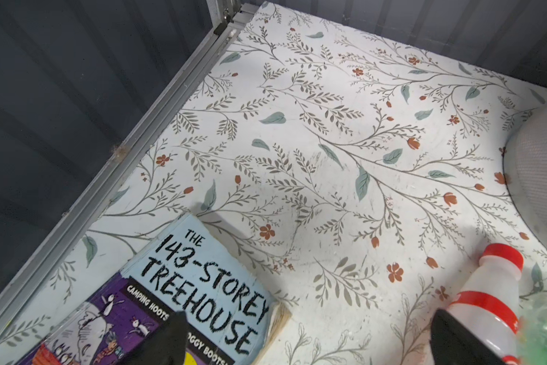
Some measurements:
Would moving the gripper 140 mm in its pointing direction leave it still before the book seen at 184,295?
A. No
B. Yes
A

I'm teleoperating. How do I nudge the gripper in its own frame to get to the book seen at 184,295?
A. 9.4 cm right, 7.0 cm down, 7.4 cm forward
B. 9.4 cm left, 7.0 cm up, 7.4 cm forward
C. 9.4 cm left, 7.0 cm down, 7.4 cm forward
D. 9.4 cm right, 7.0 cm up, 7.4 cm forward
C

